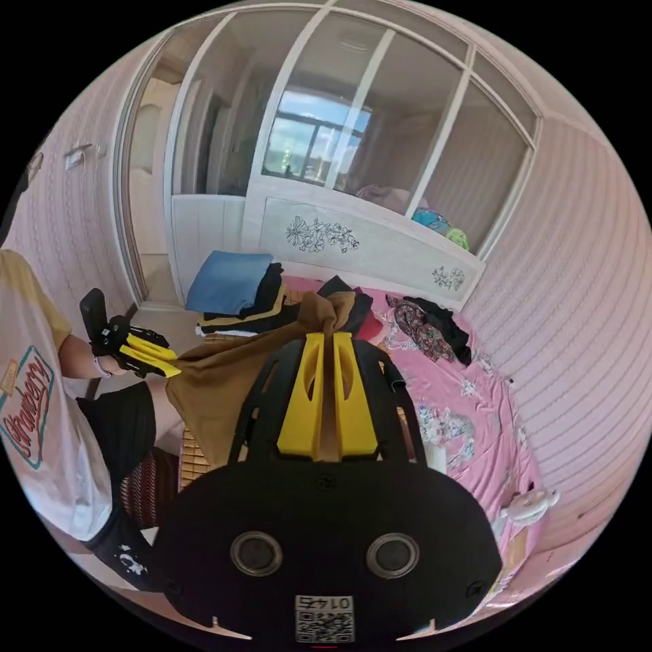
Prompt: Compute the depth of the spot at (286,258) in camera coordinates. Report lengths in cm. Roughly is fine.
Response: roughly 98 cm

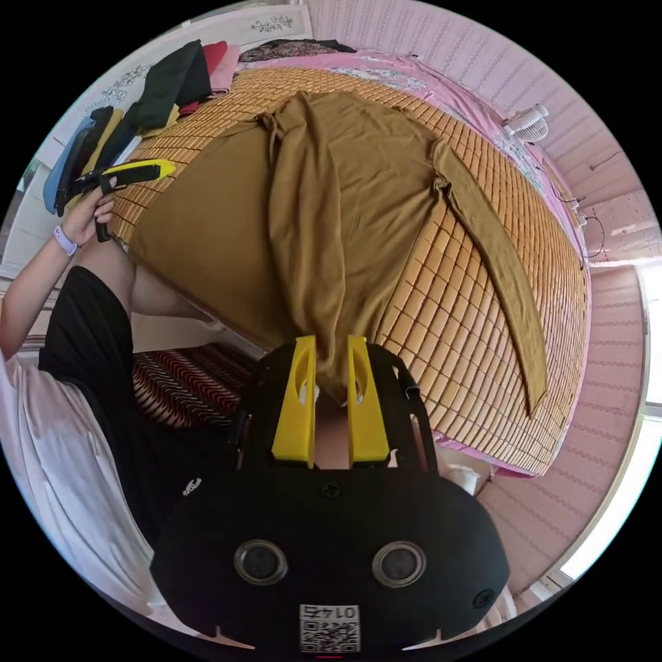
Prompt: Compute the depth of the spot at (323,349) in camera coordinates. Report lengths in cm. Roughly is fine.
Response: roughly 23 cm

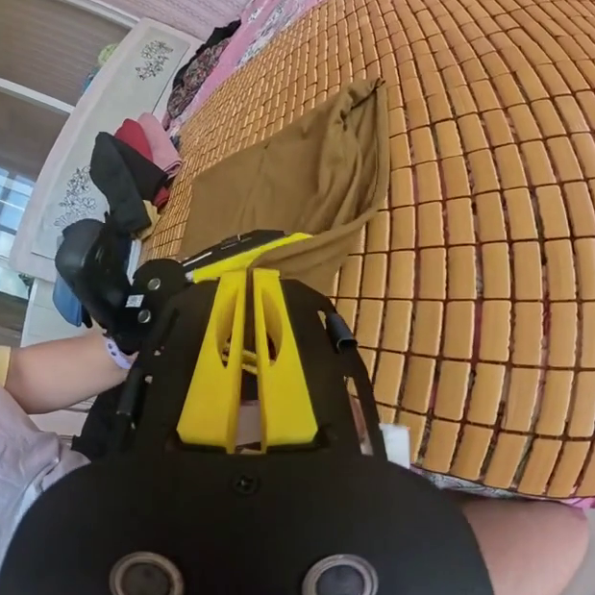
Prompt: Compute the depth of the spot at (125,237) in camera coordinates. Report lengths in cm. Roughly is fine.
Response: roughly 71 cm

